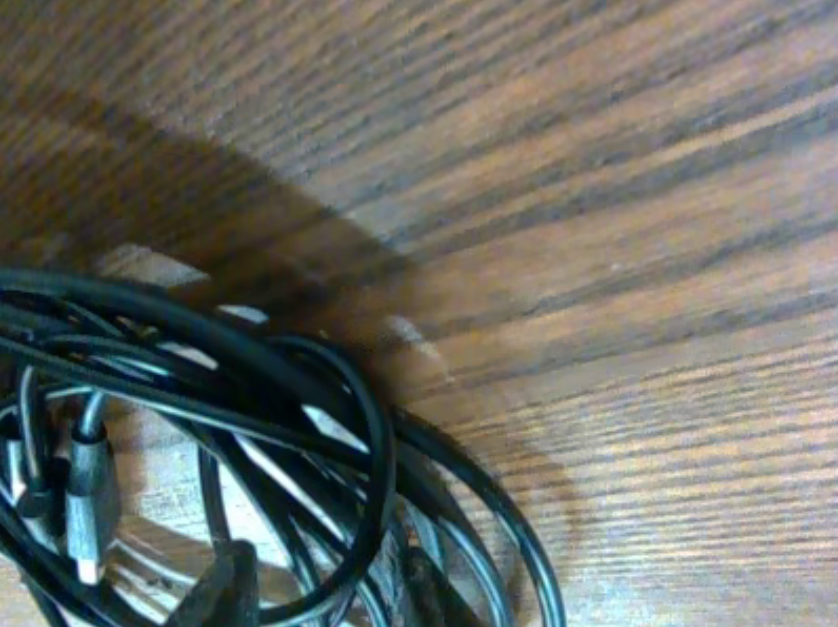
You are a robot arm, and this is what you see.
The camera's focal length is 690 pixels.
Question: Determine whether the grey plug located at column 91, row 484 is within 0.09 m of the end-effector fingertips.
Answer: yes

